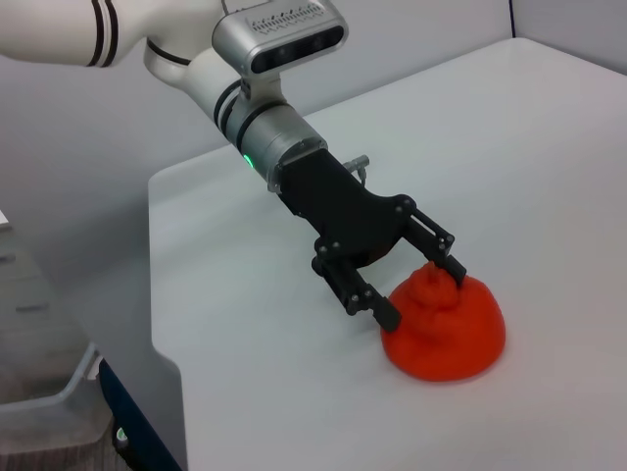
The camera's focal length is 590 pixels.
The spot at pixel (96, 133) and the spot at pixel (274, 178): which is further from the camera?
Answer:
the spot at pixel (96, 133)
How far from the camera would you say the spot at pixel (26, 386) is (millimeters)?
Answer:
about 1797 millimeters
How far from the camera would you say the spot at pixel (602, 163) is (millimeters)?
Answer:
about 576 millimeters
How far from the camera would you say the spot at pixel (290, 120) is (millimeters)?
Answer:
about 465 millimeters
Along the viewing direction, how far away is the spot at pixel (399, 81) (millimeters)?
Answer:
about 888 millimeters
